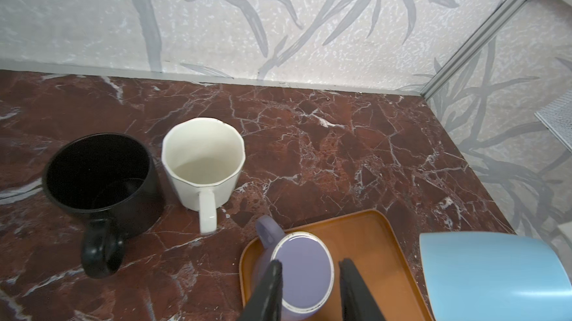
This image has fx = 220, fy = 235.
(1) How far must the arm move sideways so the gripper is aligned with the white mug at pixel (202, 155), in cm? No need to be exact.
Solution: left 15 cm
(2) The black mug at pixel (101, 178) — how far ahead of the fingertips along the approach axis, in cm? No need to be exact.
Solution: approximately 16 cm
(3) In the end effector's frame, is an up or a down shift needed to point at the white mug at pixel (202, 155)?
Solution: down
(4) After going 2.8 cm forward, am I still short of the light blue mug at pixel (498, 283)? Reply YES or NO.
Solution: YES
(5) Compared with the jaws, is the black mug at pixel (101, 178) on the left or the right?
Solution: left
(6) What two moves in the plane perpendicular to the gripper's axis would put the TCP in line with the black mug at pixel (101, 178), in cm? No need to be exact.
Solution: left 25 cm, then down 6 cm
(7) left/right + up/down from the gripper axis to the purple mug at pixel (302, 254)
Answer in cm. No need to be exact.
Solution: left 1 cm, then down 12 cm
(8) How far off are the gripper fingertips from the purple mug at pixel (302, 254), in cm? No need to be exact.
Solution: approximately 16 cm
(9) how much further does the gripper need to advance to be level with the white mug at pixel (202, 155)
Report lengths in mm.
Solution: approximately 207 mm
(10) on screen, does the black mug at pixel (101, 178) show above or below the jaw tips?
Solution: above
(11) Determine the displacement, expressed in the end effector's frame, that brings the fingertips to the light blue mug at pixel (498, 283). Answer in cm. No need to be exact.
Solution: right 16 cm, then down 9 cm, then forward 5 cm
